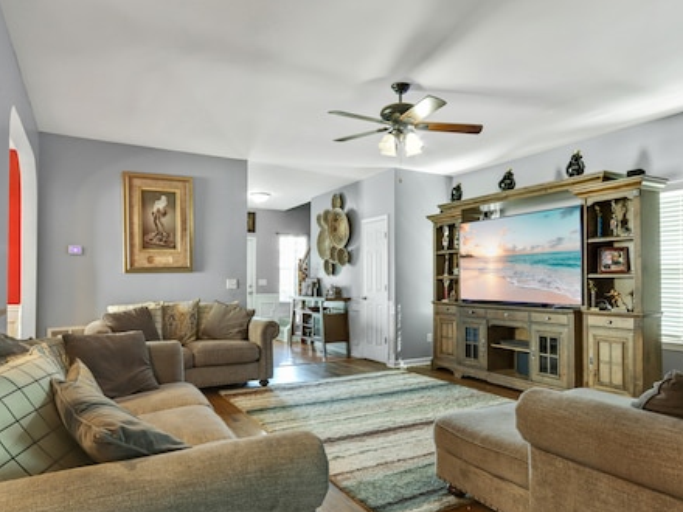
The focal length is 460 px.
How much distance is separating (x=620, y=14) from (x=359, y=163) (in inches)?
141

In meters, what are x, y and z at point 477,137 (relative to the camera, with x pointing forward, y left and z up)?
(4.71, -1.38, 1.19)

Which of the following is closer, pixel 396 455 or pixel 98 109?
pixel 396 455

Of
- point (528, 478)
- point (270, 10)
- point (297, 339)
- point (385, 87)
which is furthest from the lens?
point (297, 339)

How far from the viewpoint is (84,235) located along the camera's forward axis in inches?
196

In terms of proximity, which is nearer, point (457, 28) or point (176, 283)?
point (457, 28)

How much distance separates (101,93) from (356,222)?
12.6 ft

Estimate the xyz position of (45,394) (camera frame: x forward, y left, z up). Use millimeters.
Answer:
(1344, 854, -404)

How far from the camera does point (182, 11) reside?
2627 mm

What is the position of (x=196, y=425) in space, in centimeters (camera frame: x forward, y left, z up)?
(204, 64, -76)

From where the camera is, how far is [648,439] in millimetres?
1282

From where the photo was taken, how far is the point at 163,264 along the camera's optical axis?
5.26 metres

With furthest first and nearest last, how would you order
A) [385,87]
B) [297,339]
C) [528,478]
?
1. [297,339]
2. [385,87]
3. [528,478]

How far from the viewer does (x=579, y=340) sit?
422 cm

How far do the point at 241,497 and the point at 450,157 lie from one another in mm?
4999

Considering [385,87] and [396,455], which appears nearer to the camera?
[396,455]

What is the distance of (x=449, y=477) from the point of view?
2236mm

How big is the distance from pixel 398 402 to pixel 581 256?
2188mm

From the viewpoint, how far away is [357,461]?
8.96 feet

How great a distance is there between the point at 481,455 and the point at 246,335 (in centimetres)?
331

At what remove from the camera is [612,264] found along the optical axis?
13.5ft

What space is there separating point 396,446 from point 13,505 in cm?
244

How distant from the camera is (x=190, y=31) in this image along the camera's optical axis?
2.84 metres
